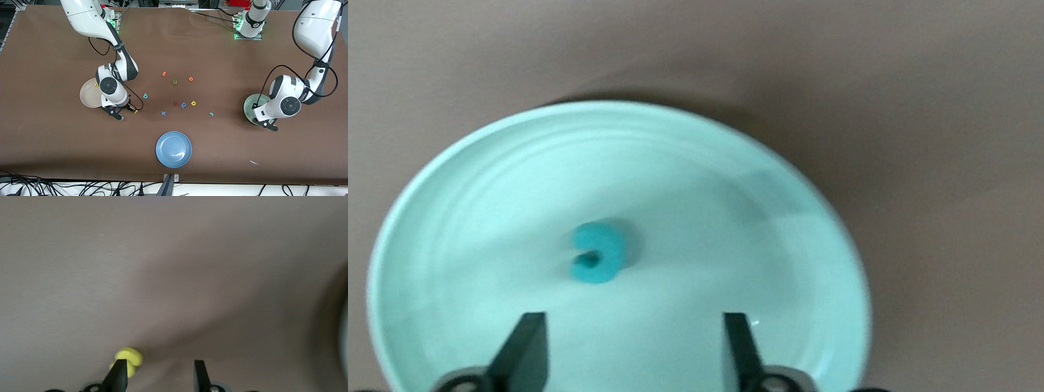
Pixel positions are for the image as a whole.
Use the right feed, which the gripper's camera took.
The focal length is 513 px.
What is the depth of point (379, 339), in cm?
20.2
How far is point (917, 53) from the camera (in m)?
0.186
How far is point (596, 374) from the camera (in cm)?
22.9
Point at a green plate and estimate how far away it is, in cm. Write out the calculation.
Position in the image: (768, 218)
Edges: (368, 278), (865, 278)
Size in the image = 865 − 368 = 497 px
True size ≈ 18.7 cm
Depth = focal length × true size ÷ size in the image = 513 × 18.7 ÷ 497 = 19.3 cm
